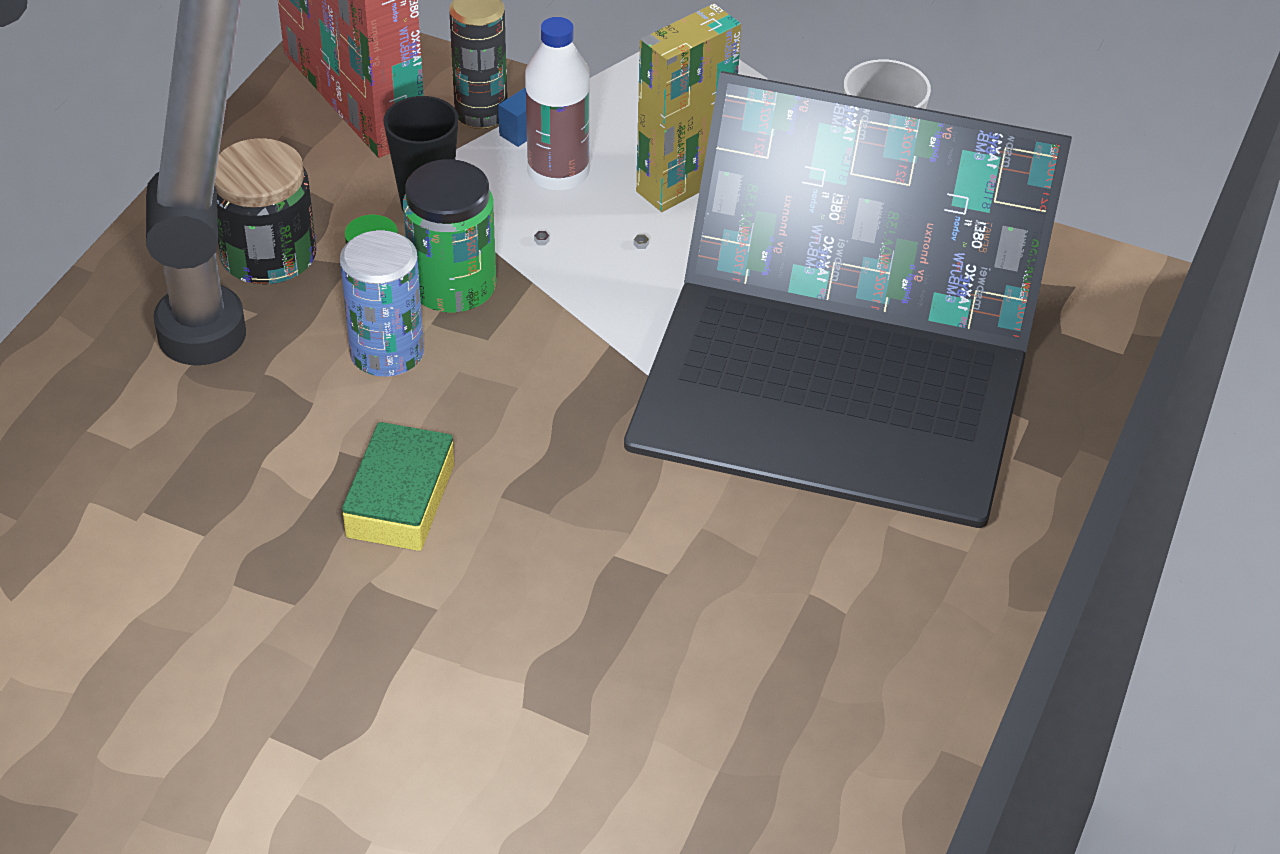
Q: Is it the can at x=478, y=60 or the sponge at x=398, y=486 that's farther from the camera?
A: the can
Q: Find the distance between the jar at x=451, y=234 and the camera. No need to be exact. Write numbers in words.
A: one hundred ninety-six centimetres
Q: Camera distance of the laptop at x=855, y=299? No need to be exact. Write numbers in words.
A: two hundred two centimetres
Q: Guess how far point x=654, y=64 is from the lens. No need to be exact. Write numbers in words.
A: two hundred two centimetres
Q: From the jar at x=451, y=234, how far is the laptop at x=855, y=299? No need to be exact. Write numbers in words.
A: thirty-seven centimetres
Q: Estimate how far from the lens point x=994, y=381 is. No need to be exact. Write numbers in words.
A: one hundred ninety-seven centimetres
Q: What's the range from the camera to point x=690, y=22? No need to be exact. Write numbers in words.
A: two hundred four centimetres
